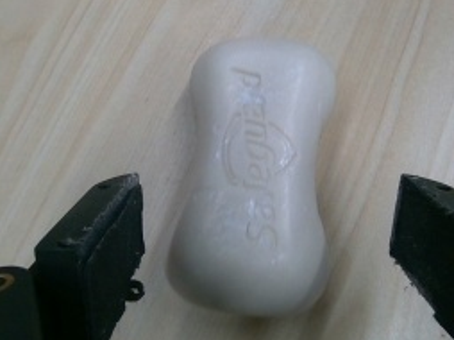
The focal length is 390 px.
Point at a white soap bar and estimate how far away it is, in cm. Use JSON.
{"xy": [249, 246], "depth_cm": 10.9}
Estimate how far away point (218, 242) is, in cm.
11.0
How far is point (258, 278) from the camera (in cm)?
10.9
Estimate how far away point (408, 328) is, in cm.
12.9
